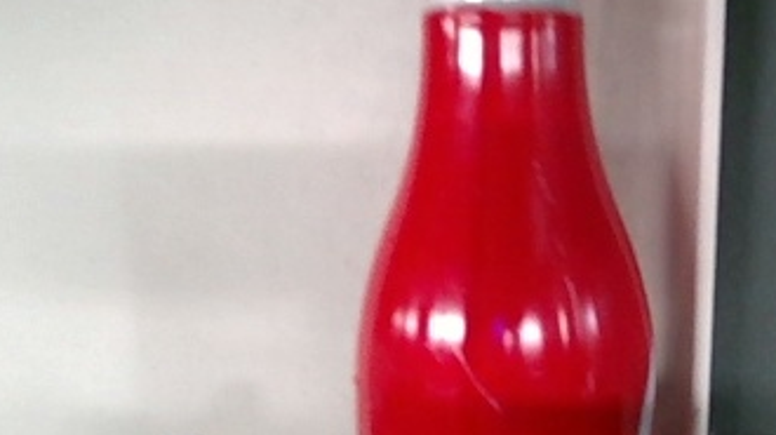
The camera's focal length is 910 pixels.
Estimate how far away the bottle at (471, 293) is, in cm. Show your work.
True size ≈ 4.9 cm
Edges: (370, 293), (643, 293)
Apparent size = 643 − 370 = 273 px
Depth = focal length × true size ÷ apparent size = 910 × 4.9 ÷ 273 = 16.3 cm
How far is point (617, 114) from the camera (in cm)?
18.9
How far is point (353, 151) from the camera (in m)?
0.201
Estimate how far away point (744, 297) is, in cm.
18.5
